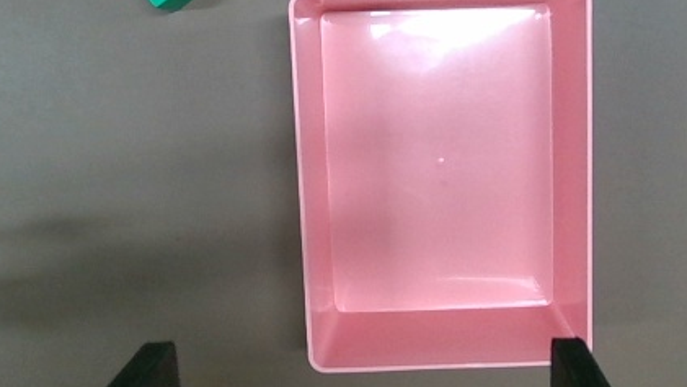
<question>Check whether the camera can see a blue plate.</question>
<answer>no</answer>
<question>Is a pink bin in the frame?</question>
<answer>yes</answer>
